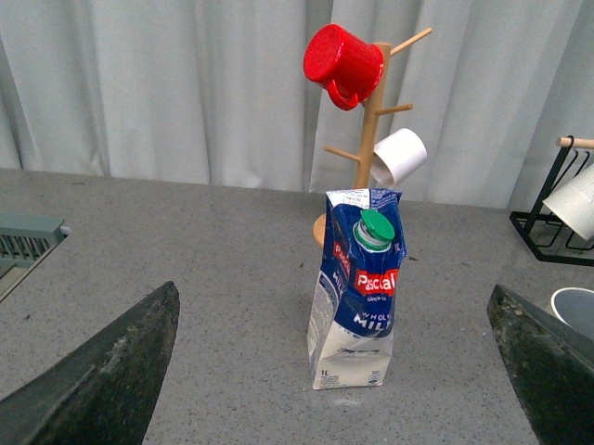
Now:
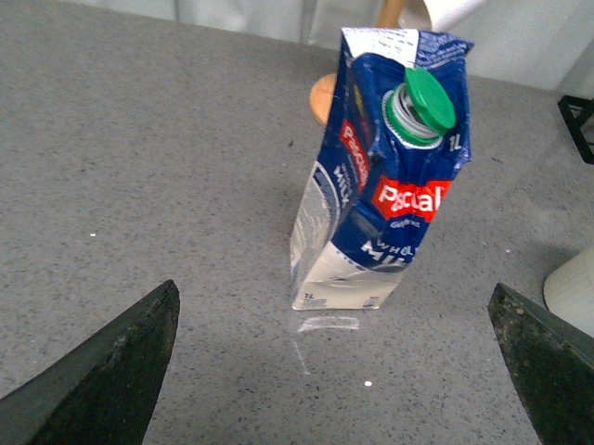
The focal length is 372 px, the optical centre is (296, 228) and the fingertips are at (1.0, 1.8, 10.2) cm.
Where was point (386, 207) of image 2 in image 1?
[362, 288]
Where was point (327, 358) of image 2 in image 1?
[344, 426]
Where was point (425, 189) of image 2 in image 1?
[385, 276]
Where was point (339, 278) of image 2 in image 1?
[344, 349]
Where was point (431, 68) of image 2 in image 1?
[378, 207]
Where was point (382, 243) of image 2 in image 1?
[365, 313]
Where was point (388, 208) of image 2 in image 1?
[364, 288]
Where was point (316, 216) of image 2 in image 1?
[324, 310]
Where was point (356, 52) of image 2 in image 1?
[334, 203]
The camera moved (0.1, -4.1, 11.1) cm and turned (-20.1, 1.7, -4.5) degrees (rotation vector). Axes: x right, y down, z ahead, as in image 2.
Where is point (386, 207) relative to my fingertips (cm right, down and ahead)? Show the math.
Same point in image 1: (362, 288)
Lens distortion: small
Without the rotation = (362, 288) rotated by (20.1, -1.7, 4.5) degrees = (351, 161)
Disparity in y = 161 - 207 = -46 px
Pixels from centre = 161 - 228 = -67 px
Depth = (focal length * move down - pixels from centre * move ahead) / disparity = (372 * (-4.1) - (-67) * 11.1) / (-46) = (-1525.2 - (-743.7)) / (-46) = -781.5 / (-46) = 17.0 cm
Right of the camera = (x - centre x) * depth / focal length = (386 - 296) * 17.0 / 372 = 4.1 cm
Down from the camera = (y - centre y) * depth / focal length = (207 - 228) * 17.0 / 372 = -1.0 cm
Offset = (right, down, depth) - fingertips = (4.1, -1.0, 17.0) - (1.0, 1.8, 10.2) = (3.1, -2.8, 6.8) cm
Between the fingers? no
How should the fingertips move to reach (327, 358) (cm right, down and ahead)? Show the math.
Same point in image 1: (344, 426)
Lens distortion: small
Without the rotation = (344, 426) rotated by (20.1, -1.7, 4.5) degrees = (319, 282)
Disparity in y = 282 - 358 = -76 px
Pixels from centre = 282 - 228 = 54 px
Depth = (focal length * move down - pixels from centre * move ahead) / disparity = (372 * (-4.1) - 54 * 11.1) / (-76) = (-1525.2 - 599.4) / (-76) = -2124.6 / (-76) = 28.0 cm
Right of the camera = (x - centre x) * depth / focal length = (327 - 296) * 28.0 / 372 = 2.3 cm
Down from the camera = (y - centre y) * depth / focal length = (358 - 228) * 28.0 / 372 = 9.8 cm
Offset = (right, down, depth) - fingertips = (2.3, 9.8, 28.0) - (1.0, 1.8, 10.2) = (1.3, 8.0, 17.8) cm
Between the fingers? no
